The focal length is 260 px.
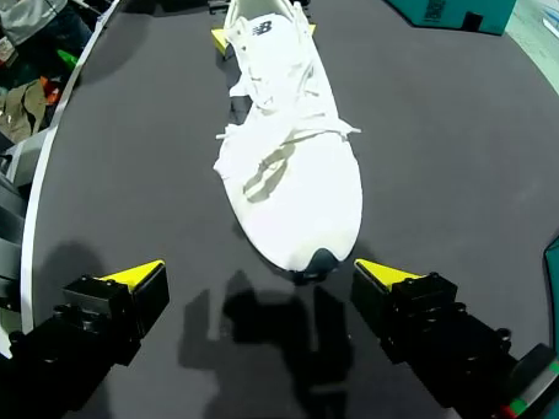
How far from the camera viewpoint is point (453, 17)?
29.3cm

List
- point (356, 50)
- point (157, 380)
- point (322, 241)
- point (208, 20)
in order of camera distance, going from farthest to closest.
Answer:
1. point (208, 20)
2. point (356, 50)
3. point (157, 380)
4. point (322, 241)

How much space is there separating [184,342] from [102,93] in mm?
363

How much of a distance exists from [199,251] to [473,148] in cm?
31.3

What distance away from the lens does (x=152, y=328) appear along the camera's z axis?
19.4cm

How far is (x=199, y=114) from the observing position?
0.882ft

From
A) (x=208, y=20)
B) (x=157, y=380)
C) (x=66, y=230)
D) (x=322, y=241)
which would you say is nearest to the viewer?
(x=322, y=241)

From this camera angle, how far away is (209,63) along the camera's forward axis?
0.30 meters

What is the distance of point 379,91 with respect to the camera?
268 mm

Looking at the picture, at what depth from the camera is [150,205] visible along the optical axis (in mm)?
234

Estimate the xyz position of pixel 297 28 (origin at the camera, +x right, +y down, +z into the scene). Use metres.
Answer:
(0.020, -0.164, 0.197)

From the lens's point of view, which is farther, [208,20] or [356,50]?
[208,20]

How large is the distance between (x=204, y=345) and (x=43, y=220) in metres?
0.26

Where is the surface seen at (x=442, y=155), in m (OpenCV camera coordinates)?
(0.176, -0.051, 0.235)

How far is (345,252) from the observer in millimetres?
156

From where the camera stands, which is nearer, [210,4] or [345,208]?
[345,208]

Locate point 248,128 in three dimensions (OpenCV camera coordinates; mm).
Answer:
(-20, -53, 163)

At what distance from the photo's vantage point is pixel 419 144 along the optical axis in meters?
0.24

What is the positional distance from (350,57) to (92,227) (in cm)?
37.6

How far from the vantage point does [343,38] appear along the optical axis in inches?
12.05

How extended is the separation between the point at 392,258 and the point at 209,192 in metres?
0.17

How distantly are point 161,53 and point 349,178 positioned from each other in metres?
0.35

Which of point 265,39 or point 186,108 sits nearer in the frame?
point 265,39
